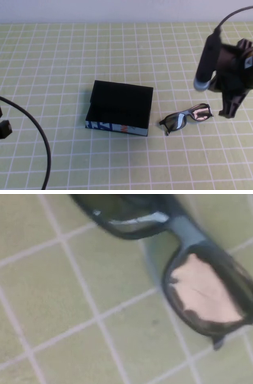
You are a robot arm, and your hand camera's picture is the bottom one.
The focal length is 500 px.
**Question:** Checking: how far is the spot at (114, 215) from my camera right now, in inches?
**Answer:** roughly 10.7 inches

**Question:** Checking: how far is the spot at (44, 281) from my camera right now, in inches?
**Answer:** roughly 10.3 inches

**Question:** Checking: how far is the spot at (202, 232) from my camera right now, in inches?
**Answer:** roughly 11.3 inches

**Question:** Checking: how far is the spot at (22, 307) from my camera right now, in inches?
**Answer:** roughly 10.1 inches

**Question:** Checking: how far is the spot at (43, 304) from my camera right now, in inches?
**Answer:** roughly 10.3 inches

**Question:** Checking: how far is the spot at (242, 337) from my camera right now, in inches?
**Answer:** roughly 11.9 inches

